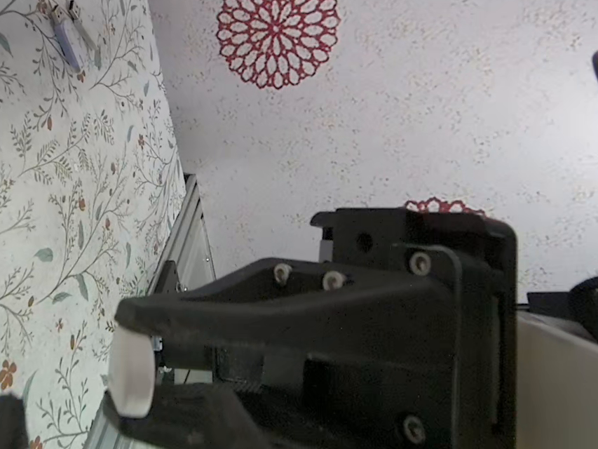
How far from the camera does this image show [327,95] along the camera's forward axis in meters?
0.760

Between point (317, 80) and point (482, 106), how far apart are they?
220 mm

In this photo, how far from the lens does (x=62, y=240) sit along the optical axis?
1.093ft

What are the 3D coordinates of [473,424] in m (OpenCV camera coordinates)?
(0.037, 0.043, 0.141)

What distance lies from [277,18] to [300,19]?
0.033 meters

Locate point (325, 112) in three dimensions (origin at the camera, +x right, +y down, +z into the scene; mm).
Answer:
(36, -163, 773)

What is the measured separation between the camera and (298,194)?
846 mm

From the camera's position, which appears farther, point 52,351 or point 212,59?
point 212,59

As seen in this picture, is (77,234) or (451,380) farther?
(77,234)

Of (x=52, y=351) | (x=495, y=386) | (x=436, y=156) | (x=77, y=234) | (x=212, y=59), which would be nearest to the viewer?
(x=495, y=386)

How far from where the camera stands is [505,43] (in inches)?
28.83

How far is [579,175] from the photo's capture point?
0.830 meters

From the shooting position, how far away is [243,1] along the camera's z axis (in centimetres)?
68.2

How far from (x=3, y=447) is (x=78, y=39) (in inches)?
15.05

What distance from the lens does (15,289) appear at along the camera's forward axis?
0.271 metres

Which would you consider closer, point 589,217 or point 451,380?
point 451,380

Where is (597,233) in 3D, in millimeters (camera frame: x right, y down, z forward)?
(396, -1, 875)

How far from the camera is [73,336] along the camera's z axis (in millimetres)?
342

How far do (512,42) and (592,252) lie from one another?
32.9cm

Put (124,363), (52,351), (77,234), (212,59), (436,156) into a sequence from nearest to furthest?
(124,363), (52,351), (77,234), (212,59), (436,156)

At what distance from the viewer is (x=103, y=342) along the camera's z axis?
1.310ft

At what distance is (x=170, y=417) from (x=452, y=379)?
2.67 inches
